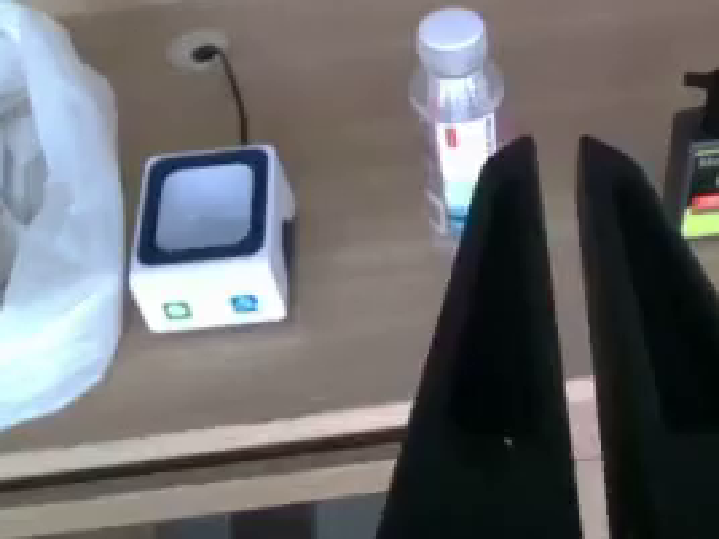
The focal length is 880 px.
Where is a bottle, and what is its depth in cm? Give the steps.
Position in the image: (457, 79)
Opposite edges: (419, 118), (494, 127)
Apparent size = sqrt((494 - 419)^2 + (127 - 118)^2) = 76 px
Actual size: about 4.4 cm
Distance = focal length * actual size / apparent size = 880 * 4.4 / 76 = 50.9 cm
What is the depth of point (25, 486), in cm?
63.2
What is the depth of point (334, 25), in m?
0.820
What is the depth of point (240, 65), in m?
0.791
